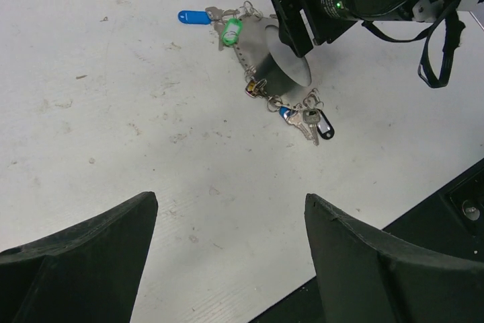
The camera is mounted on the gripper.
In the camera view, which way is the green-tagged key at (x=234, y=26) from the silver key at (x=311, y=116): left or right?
left
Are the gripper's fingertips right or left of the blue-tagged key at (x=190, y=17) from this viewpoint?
right
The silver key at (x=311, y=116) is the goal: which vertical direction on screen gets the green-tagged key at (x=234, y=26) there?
down
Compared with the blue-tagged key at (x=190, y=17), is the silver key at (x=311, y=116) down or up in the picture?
down
